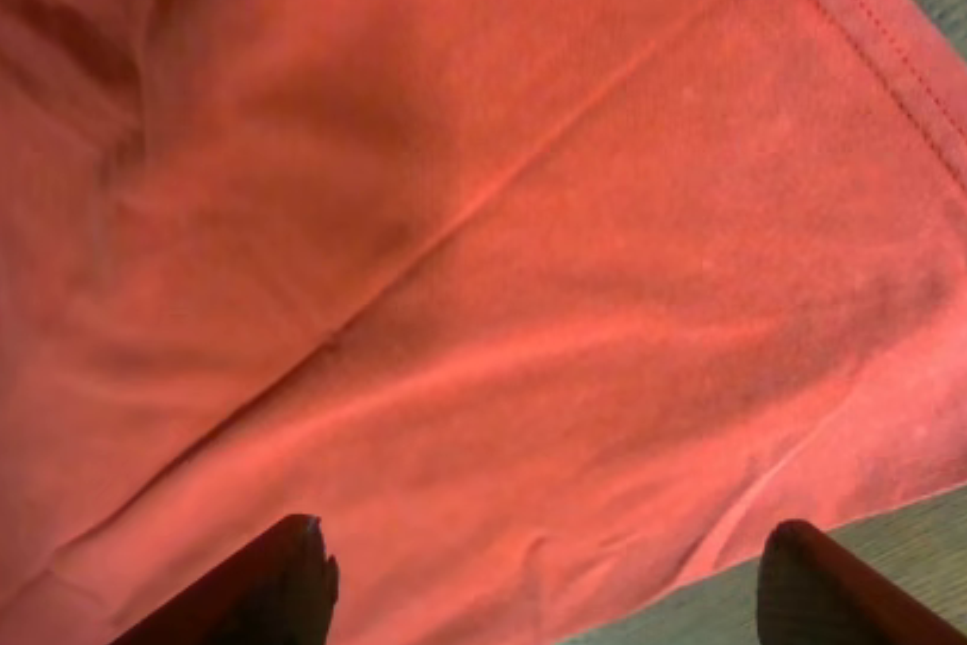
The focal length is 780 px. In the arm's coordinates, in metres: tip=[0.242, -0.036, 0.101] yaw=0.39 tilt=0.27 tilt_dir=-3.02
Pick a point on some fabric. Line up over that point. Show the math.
Fabric: pixel (432, 193)
Spot straight below the gripper: (650, 282)
Gap right in the image ≈ -0.053 m
Gap up in the image ≈ 0.018 m
Image right, in the arm's axes = (cos(yaw), sin(yaw)) = (cos(0.39), sin(0.39)) = (0.925, 0.380)
Image up, in the arm's axes = (-sin(yaw), cos(yaw)) = (-0.380, 0.925)
Move = gap right × image right + gap up × image up = -0.053 × (0.925, 0.380) + 0.018 × (-0.380, 0.925) = (-0.056, -0.003) m
Goal = tip + move = (0.242, -0.036) + (-0.056, -0.003) = (0.186, -0.039) m
Length of the move = √((-0.056)² + (-0.003)²) = 0.056 m
Already lined up (within 0.02 m)? 0.056 ≥ 0.02, so no
